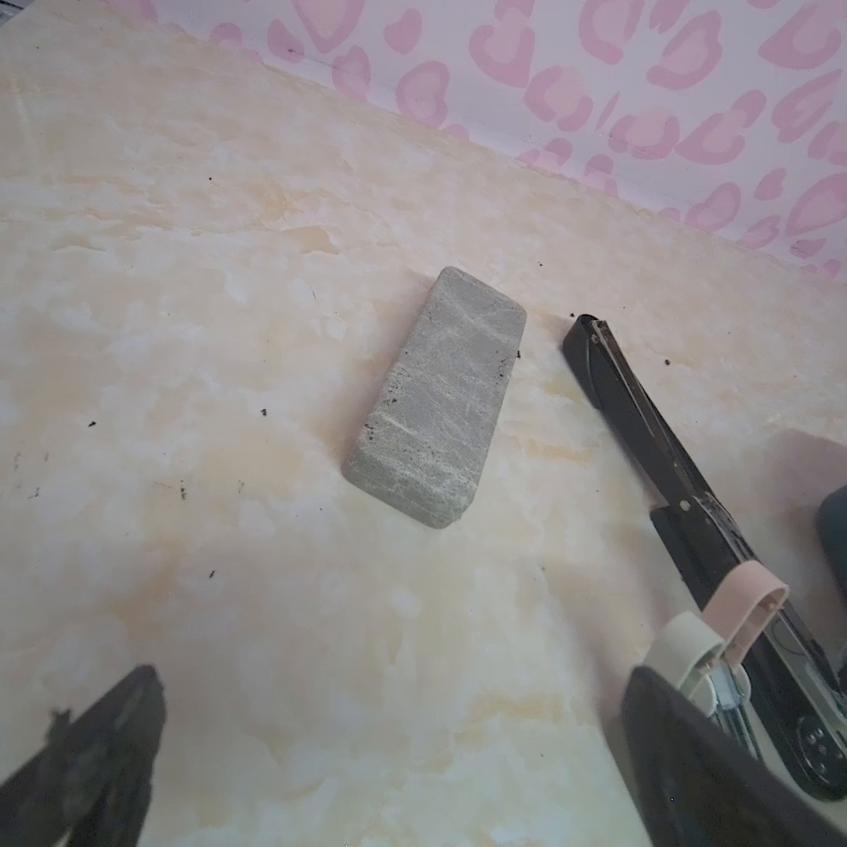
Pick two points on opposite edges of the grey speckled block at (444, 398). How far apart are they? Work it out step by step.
Actual size ≈ 6.4 cm
Opposite edges: (390, 371), (495, 423)
Size in the image = √((495 − 390)² + (423 − 371)²) = 117 px
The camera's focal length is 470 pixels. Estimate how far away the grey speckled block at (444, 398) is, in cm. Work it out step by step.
Distance = focal length × actual size / size in the image = 470 × 6.4 / 117 = 25.7 cm
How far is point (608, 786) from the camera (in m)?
0.216
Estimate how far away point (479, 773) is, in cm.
20.3
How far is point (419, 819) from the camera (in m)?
0.189
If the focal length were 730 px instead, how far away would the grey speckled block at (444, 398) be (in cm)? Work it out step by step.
Distance = focal length × actual size / size in the image = 730 × 6.4 / 117 = 39.9 cm
